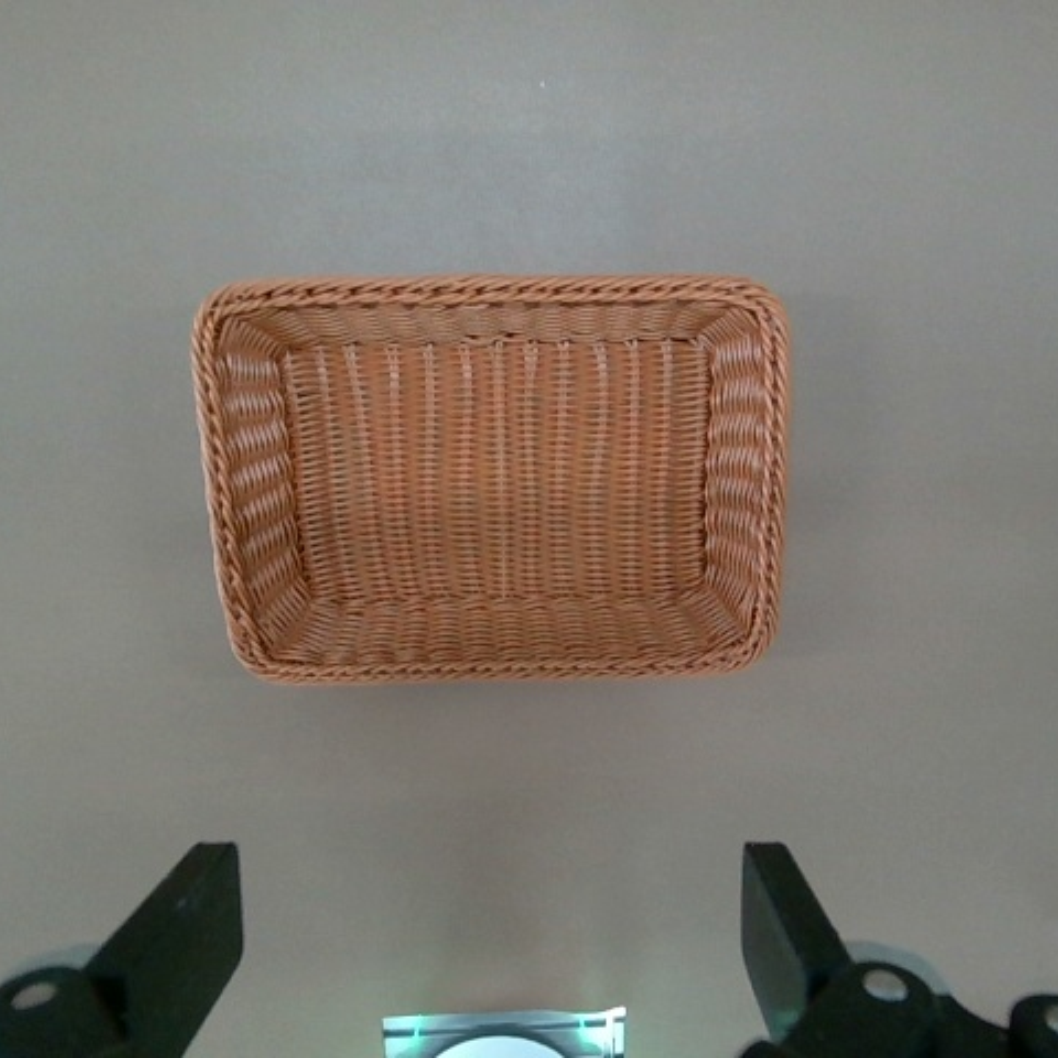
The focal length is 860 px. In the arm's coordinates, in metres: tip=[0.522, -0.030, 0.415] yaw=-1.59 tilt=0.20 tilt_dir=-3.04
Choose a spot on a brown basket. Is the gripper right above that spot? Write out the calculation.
Brown basket: pixel (479, 474)
Spot straight below the gripper: (514, 457)
Error right in the picture ≈ -0.024 m
Error up in the picture ≈ -0.010 m
Picture right, in the arm's axes = (cos(yaw), sin(yaw)) = (cos(-1.59), sin(-1.59)) = (-0.019, -1.000)
Picture up, in the arm's axes = (-sin(yaw), cos(yaw)) = (1.000, -0.019)
Move = error right × picture right + error up × picture up = -0.024 × (-0.019, -1.000) + (-0.010) × (1.000, -0.019) = (-0.010, 0.024) m
Target = tip + move = (0.522, -0.030) + (-0.010, 0.024) = (0.512, -0.006) m
Distance to move = √((-0.010)² + 0.024²) = 0.026 m
Lined up (within 0.02 m)? 0.026 ≥ 0.02, so no
